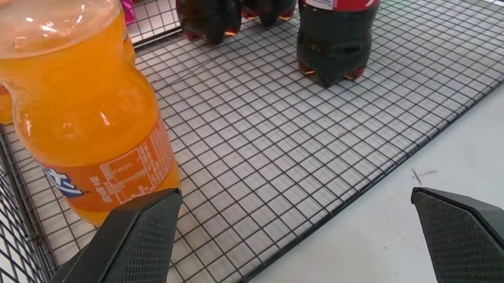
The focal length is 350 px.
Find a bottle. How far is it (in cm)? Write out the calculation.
Position in the image: (88, 120)
Endpoints: (13, 102), (125, 58)
Size in the image = √((125 - 13)² + (102 - 58)²) = 120 px
Physical size ≈ 4.6 cm
Depth = focal length × physical size / size in the image = 350 × 4.6 / 120 = 13.4 cm
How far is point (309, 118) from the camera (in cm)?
26.4
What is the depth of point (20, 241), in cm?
18.9
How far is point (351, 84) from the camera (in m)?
0.29
